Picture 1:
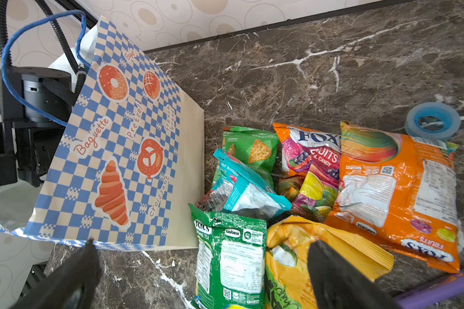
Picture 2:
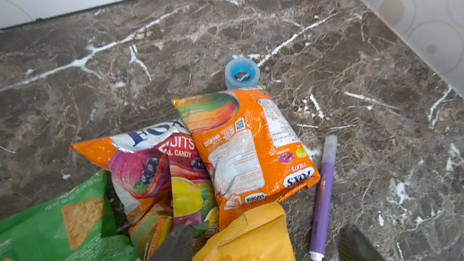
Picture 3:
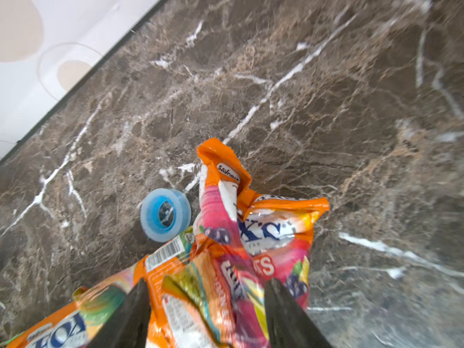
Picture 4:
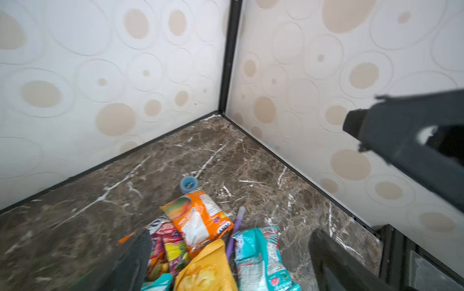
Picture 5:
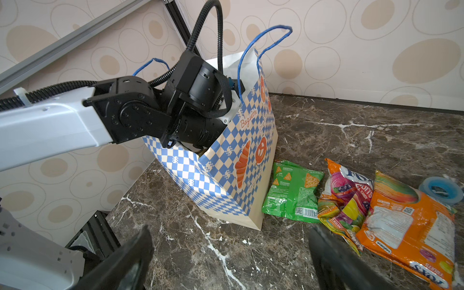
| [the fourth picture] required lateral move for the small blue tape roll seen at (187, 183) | left |
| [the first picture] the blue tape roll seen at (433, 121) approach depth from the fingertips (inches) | 7.7 |
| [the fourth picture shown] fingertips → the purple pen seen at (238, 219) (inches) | 14.1 |
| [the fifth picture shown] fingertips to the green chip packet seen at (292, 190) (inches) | 12.2 |
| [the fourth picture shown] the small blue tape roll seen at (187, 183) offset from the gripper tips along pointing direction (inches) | 12.7 |
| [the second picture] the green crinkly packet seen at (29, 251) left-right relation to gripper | left |
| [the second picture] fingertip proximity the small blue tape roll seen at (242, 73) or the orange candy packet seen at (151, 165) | orange candy packet |
